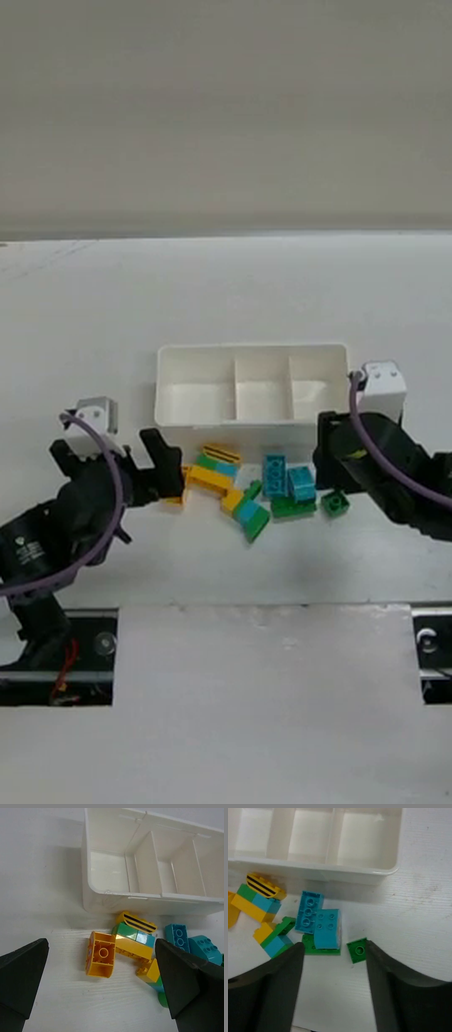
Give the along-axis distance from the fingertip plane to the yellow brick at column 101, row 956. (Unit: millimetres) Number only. 36
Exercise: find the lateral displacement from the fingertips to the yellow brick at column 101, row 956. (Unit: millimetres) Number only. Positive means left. 8
